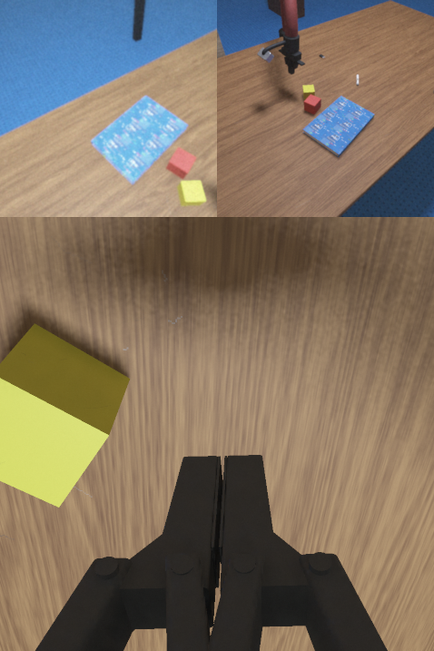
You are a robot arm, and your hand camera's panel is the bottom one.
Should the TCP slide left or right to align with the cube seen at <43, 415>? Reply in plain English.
Should be left.
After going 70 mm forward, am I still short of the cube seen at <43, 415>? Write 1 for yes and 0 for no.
0
